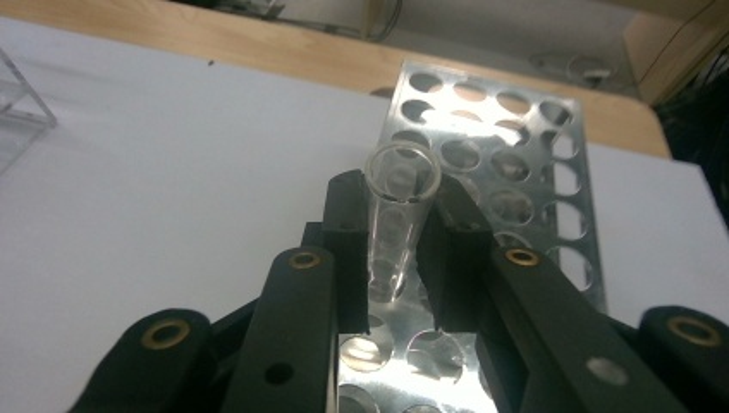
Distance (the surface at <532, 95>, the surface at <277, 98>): 18.1cm
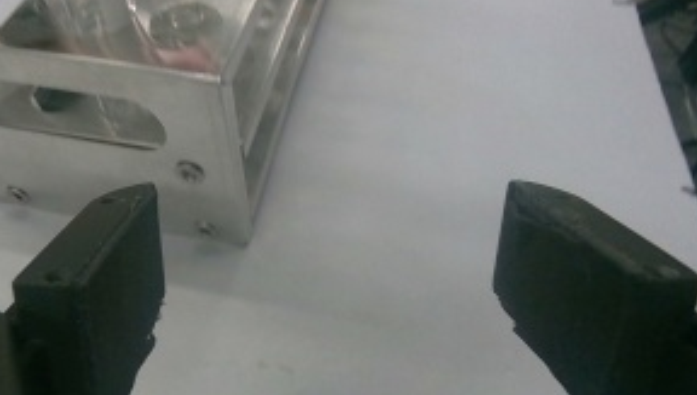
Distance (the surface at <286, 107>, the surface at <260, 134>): 3.4cm
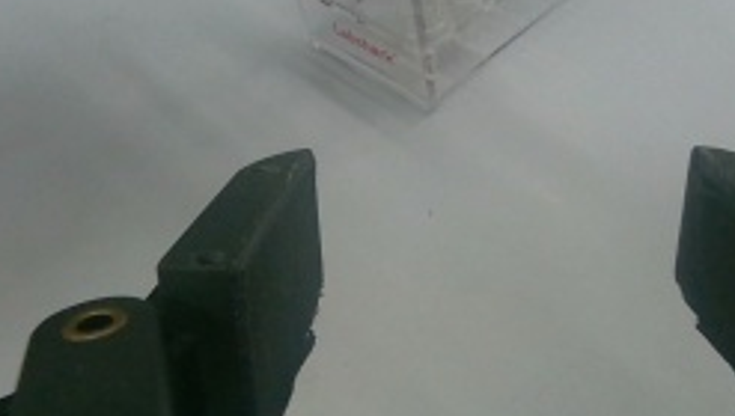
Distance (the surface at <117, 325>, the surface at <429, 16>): 19.3cm
